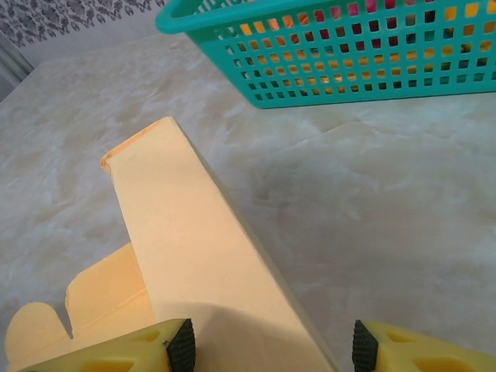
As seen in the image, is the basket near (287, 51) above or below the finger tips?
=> The basket near (287, 51) appears above the finger tips in the image.
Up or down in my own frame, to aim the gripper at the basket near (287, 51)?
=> You'd move up.
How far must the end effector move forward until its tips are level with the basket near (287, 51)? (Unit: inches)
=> 8.1 in in the pointing direction.
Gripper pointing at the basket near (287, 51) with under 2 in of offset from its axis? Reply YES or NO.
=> NO
